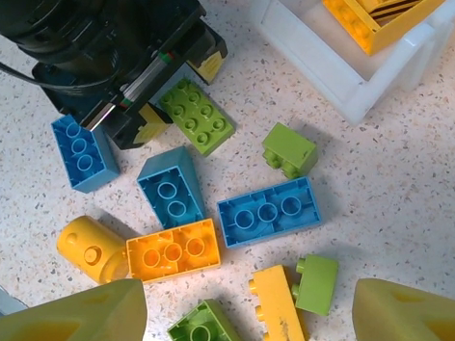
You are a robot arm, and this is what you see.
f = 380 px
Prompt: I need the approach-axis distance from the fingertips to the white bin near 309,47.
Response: ~19.6 cm

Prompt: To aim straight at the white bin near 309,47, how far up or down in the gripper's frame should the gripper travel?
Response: 2.6 cm up

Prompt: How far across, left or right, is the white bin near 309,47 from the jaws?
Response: 4.3 cm right

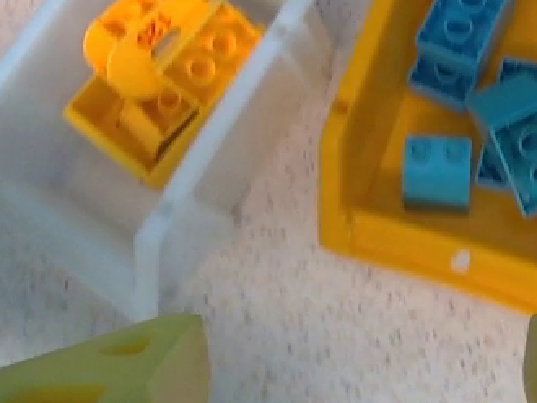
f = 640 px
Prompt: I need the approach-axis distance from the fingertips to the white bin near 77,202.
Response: ~22.0 cm

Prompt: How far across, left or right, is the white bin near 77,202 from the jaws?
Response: 15.5 cm left

